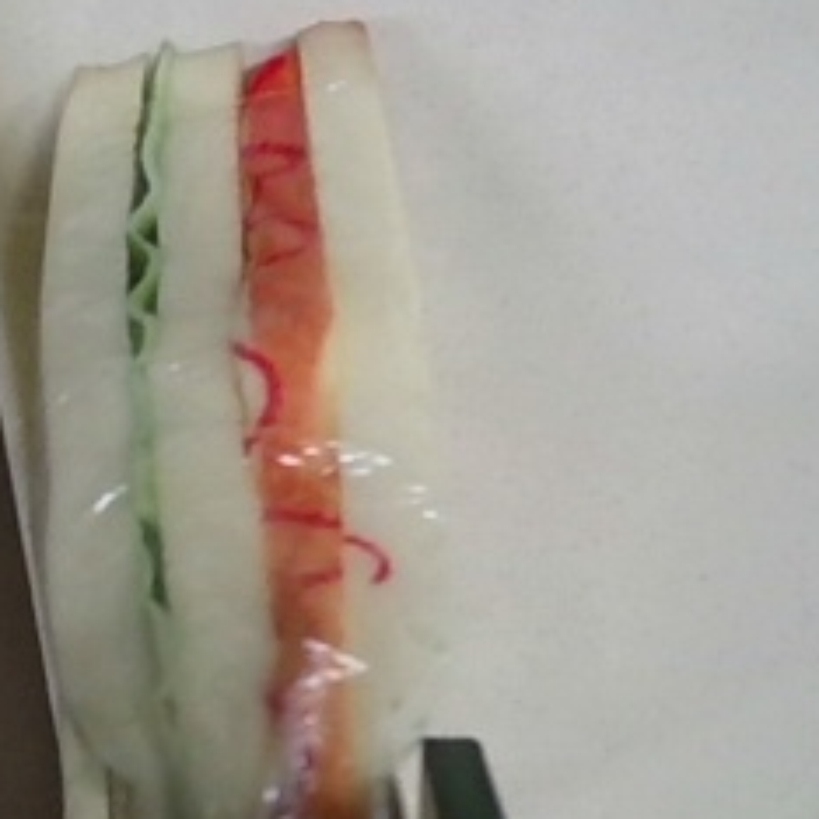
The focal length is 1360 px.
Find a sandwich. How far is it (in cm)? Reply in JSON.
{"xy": [232, 530], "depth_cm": 14.5}
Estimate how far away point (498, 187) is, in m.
0.227
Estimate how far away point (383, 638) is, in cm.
14.5
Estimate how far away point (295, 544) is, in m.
0.145
